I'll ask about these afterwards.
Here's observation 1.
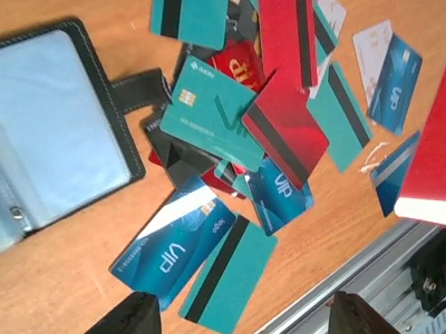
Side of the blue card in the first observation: right.
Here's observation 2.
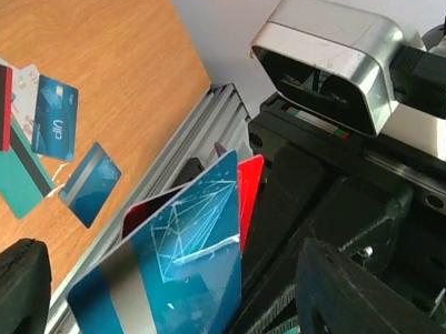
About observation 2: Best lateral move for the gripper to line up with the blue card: left.
